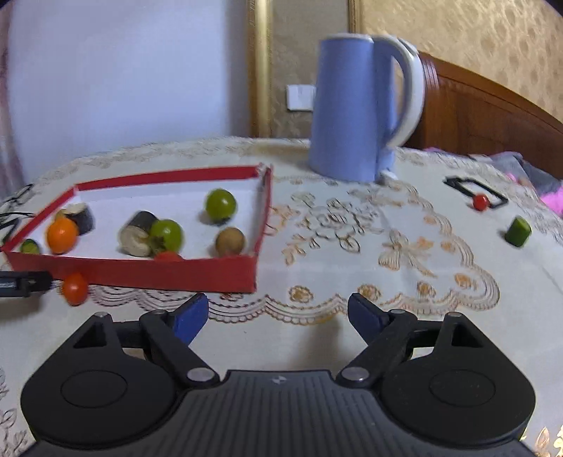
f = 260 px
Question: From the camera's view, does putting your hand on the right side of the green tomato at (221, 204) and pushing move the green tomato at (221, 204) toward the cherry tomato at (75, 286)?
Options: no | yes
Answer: yes

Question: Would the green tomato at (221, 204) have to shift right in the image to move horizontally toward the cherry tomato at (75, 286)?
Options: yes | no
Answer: no

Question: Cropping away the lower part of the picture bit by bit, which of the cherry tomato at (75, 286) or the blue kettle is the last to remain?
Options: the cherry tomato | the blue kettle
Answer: the blue kettle

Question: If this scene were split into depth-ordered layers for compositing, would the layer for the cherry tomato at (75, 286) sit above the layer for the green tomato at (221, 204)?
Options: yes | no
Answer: yes

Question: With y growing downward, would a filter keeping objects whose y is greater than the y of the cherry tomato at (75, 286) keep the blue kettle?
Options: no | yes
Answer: no

